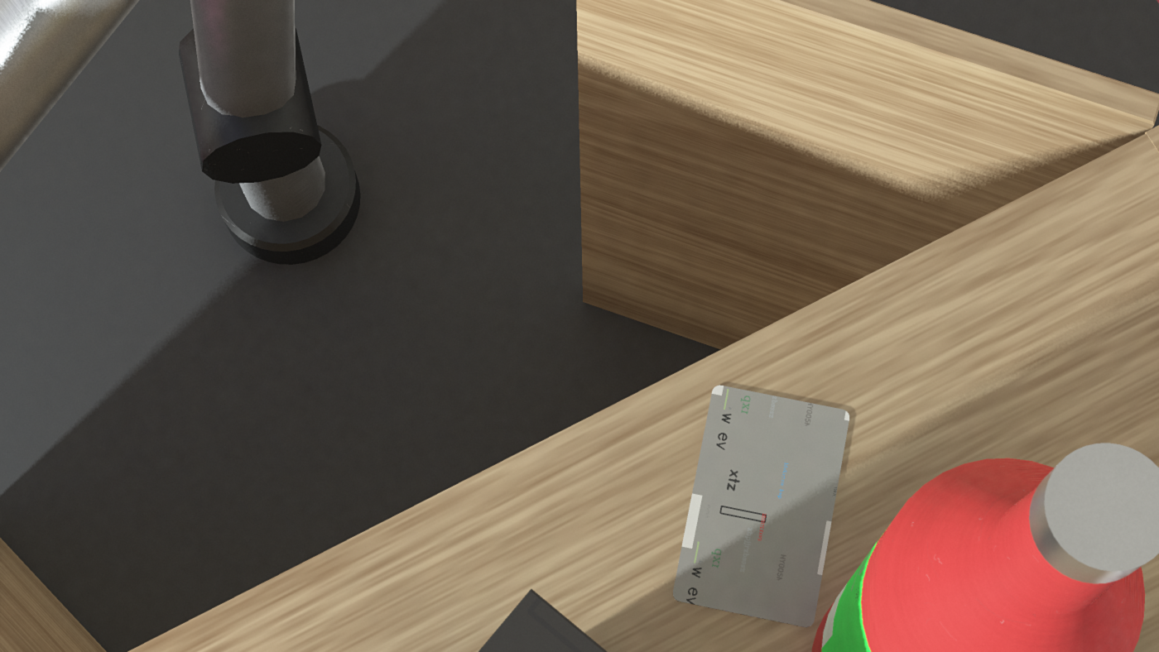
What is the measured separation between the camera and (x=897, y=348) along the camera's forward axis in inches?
30.92

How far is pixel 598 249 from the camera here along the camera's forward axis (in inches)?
47.70

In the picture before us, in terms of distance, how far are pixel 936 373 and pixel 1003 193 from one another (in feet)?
0.57

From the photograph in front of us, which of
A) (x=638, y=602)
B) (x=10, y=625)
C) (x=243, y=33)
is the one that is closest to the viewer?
(x=638, y=602)

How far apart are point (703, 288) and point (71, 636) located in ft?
1.38

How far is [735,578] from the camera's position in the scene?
2.490 ft

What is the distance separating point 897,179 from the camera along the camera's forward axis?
95.5 cm

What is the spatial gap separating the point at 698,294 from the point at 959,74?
0.41 meters

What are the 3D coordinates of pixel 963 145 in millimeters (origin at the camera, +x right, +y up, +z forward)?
(171, 80, 894)

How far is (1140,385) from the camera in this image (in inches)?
30.71

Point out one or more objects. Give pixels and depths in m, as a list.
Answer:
- bottle (1009, 561): 0.503 m

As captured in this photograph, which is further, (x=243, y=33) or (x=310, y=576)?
(x=243, y=33)

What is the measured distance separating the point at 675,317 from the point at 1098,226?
507 millimetres

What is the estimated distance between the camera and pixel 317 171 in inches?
50.48

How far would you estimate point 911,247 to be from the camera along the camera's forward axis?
1030mm

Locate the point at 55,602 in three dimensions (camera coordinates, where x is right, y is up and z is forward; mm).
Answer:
(-324, -171, 1242)

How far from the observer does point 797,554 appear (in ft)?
2.50

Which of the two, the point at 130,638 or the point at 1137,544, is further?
the point at 130,638
